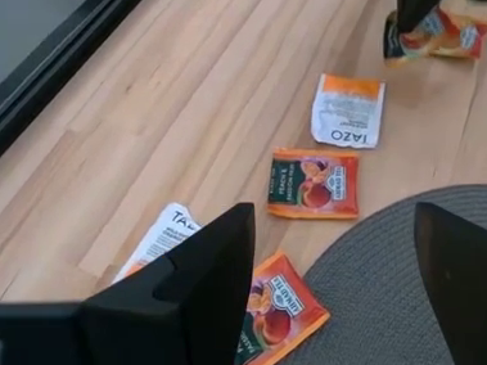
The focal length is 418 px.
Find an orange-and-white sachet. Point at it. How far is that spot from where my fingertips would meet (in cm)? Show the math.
Where the fingertips would meet: at (337, 224), depth ≈ 11.0 cm
Orange-and-white sachet: at (347, 113), depth ≈ 39.2 cm
Forward = object depth - fingertip depth = 39.2 - 11.0 = 28.2 cm
Right of the fingertips ≈ 3.6 cm
Down from the fingertips ≈ -5.5 cm
Straight-line distance = √(forward² + right² + down²) = √(28.2² + 3.6² + (-5.5)²) = 29.0 cm
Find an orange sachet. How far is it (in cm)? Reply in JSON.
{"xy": [315, 185], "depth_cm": 35.6}
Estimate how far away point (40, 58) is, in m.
1.603
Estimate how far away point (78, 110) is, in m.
0.410
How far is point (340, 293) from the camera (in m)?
0.312
